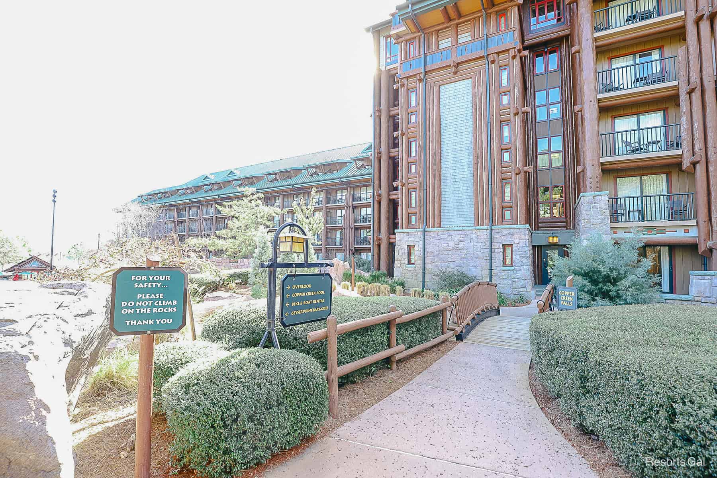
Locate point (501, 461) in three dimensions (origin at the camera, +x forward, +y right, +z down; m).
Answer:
(3.13, 1.39, 2.16)

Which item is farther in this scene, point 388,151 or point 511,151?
point 388,151

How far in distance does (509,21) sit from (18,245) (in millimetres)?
59229

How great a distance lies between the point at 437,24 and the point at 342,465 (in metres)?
20.9

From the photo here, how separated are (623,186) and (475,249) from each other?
6960mm

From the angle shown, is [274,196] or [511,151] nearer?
[511,151]

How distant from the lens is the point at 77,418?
3.87 m

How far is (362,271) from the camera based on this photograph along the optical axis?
2208cm

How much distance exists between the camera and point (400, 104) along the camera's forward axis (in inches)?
742

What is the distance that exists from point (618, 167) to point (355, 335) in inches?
606

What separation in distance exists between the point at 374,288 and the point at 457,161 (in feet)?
27.2

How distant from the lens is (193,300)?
38.8 ft

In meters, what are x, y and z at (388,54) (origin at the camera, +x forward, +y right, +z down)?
(21.22, 2.00, -12.10)

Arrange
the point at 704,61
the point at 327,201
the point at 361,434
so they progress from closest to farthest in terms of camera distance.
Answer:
the point at 361,434, the point at 704,61, the point at 327,201

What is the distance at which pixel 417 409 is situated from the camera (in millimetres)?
4277

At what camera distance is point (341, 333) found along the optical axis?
15.1 feet

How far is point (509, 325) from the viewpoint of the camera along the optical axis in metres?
9.41

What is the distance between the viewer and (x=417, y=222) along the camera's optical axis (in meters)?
17.8

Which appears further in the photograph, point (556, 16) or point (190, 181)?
point (190, 181)

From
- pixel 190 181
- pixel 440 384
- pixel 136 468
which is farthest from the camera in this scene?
pixel 190 181

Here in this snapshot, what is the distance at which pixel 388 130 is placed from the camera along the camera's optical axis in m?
20.6

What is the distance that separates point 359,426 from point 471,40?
19365mm

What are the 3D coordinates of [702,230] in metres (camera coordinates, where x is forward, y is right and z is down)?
(11.84, 12.63, -0.33)
